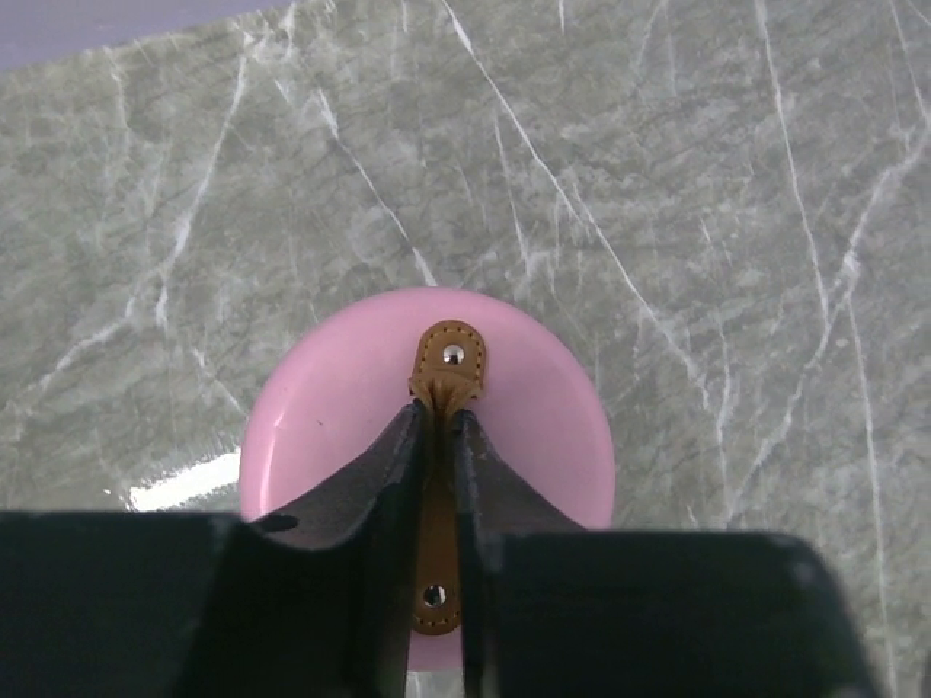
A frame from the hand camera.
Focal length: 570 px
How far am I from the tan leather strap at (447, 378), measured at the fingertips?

0.011 m

